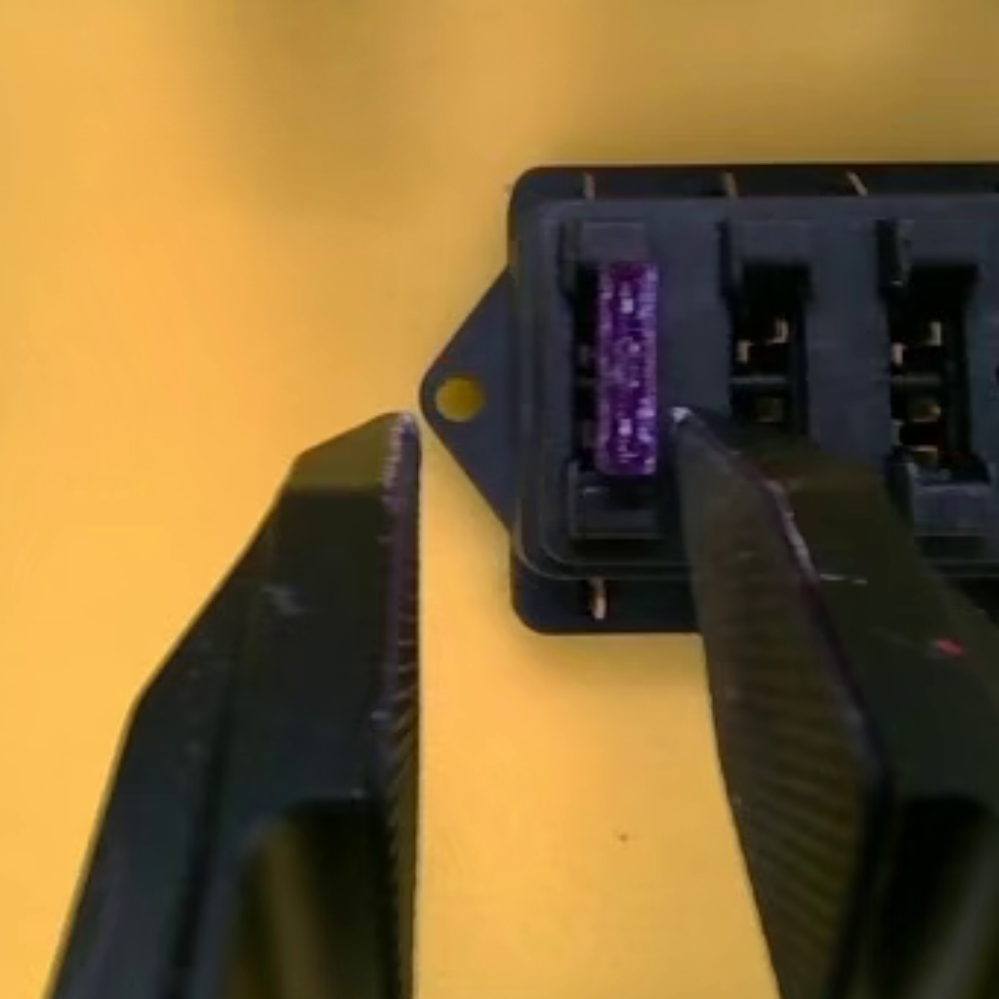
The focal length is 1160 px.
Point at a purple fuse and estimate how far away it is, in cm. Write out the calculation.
Location: (625, 370)
Endpoints: (625, 262), (625, 476)
Apparent span = 476 - 262 = 214 px
Physical span ≈ 2.1 cm
Distance = focal length * physical span / apparent span = 1160 * 2.1 / 214 = 11.4 cm
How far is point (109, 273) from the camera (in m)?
0.141
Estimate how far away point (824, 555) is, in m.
0.071
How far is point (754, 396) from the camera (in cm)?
11.7
